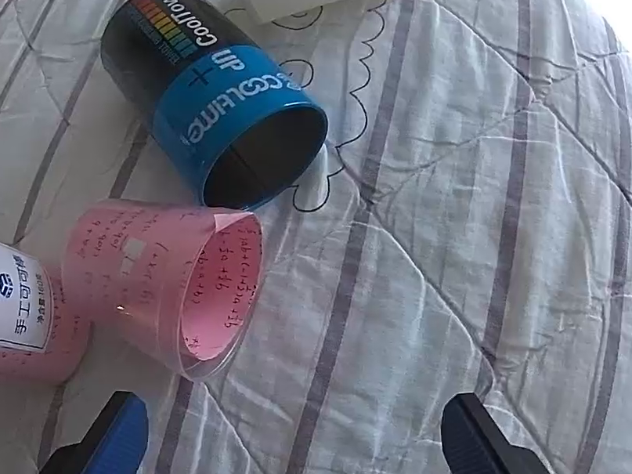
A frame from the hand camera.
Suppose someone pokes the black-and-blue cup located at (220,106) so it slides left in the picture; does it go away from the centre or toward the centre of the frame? away from the centre
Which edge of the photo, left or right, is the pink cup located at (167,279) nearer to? left
